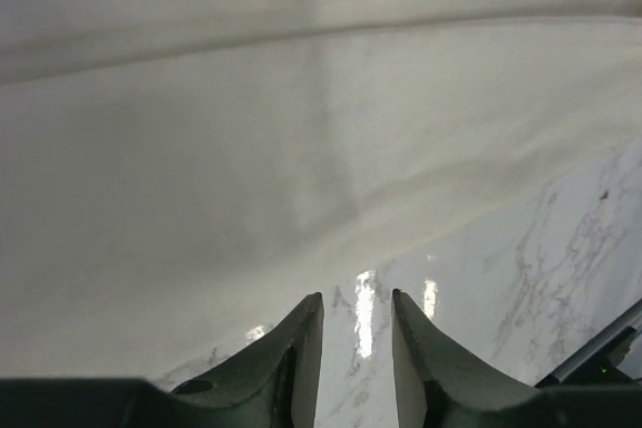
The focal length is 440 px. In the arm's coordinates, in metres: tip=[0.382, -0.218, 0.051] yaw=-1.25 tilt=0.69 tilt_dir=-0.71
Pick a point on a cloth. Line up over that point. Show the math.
Cloth: at (221, 145)
Spot straight below the gripper: (295, 248)
Error right in the image ≈ -0.024 m
Error up in the image ≈ 0.049 m
Image right, in the arm's axes = (cos(yaw), sin(yaw)) = (cos(-1.25), sin(-1.25)) = (0.315, -0.949)
Image up, in the arm's axes = (-sin(yaw), cos(yaw)) = (0.949, 0.315)
Move = error right * image right + error up * image up = -0.024 * (0.315, -0.949) + 0.049 * (0.949, 0.315) = (0.039, 0.038) m
Target = tip + move = (0.382, -0.218) + (0.039, 0.038) = (0.421, -0.180) m
Length of the move = sqrt(0.039^2 + 0.038^2) = 0.054 m
Already lined up (within 0.02 m)? 0.054 >= 0.02, so no
